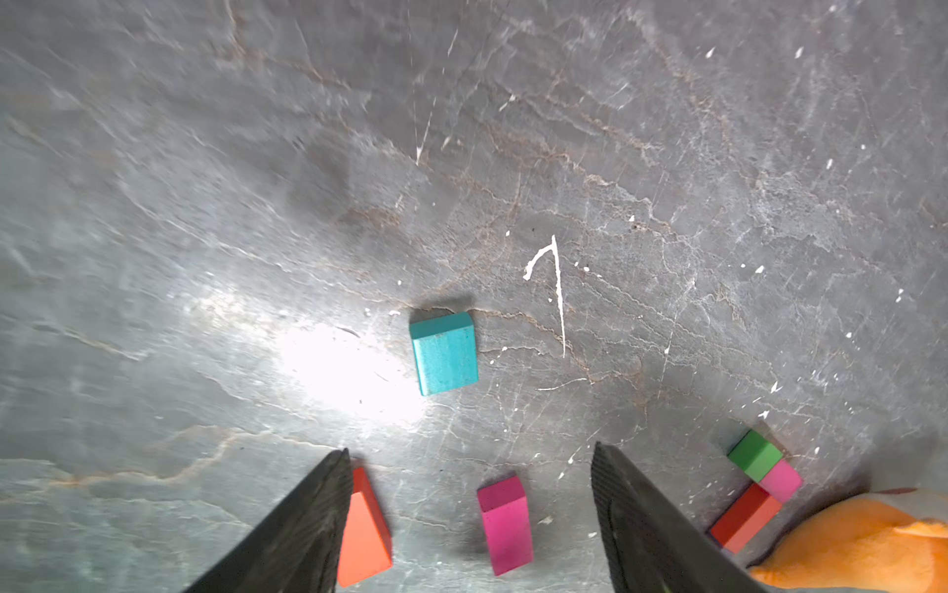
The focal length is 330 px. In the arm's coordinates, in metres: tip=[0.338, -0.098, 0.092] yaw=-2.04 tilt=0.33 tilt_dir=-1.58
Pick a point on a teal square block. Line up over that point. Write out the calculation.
Teal square block: pixel (445, 353)
Going straight down, the gripper lands at: (432, 357)
Offset right in the image ~ 0.006 m
Offset up in the image ~ 0.001 m
Image right, in the arm's axes = (cos(yaw), sin(yaw)) = (cos(-2.04), sin(-2.04)) = (-0.452, -0.892)
Image up, in the arm's axes = (-sin(yaw), cos(yaw)) = (0.892, -0.452)
Move = offset right * image right + offset up * image up = 0.006 * (-0.452, -0.892) + 0.001 * (0.892, -0.452) = (-0.002, -0.006) m
New position = tip + move = (0.338, -0.098) + (-0.002, -0.006) = (0.336, -0.104) m
Length of the move = sqrt((-0.002)**2 + (-0.006)**2) = 0.006 m
Lined up to begin with (within 0.02 m)? 0.006 < 0.02, so yes
